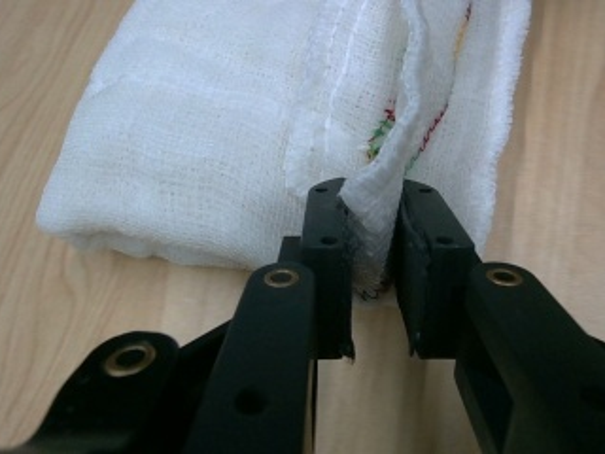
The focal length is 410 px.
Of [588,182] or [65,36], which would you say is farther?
[65,36]

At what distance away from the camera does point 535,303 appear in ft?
0.205

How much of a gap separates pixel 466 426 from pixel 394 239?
0.047 metres

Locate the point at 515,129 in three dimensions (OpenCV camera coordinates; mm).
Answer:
(62, -29, 115)

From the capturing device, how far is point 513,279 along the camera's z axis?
0.229ft

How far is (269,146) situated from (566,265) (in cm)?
8.5

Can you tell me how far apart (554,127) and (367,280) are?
0.242 ft

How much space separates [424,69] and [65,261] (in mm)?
130

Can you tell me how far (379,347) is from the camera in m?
0.105

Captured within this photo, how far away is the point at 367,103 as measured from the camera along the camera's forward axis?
11.4cm

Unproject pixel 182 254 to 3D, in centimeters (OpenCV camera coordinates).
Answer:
(-3.6, 0.8, 12.8)

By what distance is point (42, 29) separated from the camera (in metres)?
0.202

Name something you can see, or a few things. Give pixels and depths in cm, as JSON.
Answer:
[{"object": "cloth", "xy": [205, 122], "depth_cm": 12.4}]

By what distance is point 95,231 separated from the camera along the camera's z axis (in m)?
0.130

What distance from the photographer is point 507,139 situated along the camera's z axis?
0.111 metres

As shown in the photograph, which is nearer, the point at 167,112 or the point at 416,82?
the point at 416,82

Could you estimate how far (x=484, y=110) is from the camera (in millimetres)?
104
